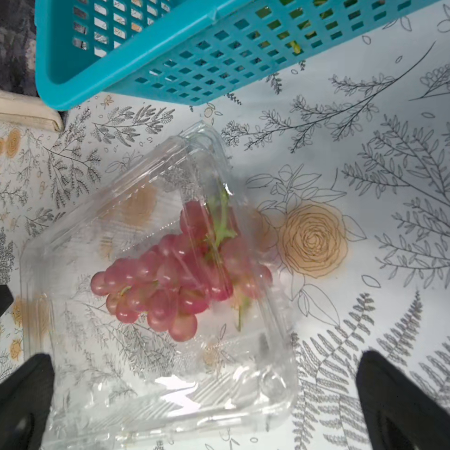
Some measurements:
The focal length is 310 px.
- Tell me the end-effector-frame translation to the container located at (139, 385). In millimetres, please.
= left by 48, down by 142, forward by 89
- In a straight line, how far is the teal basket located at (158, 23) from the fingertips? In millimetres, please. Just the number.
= 119
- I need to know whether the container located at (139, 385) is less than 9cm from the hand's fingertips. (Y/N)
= N
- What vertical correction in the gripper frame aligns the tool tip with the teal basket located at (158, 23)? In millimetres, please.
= up by 89
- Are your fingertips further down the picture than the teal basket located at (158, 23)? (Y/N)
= Y
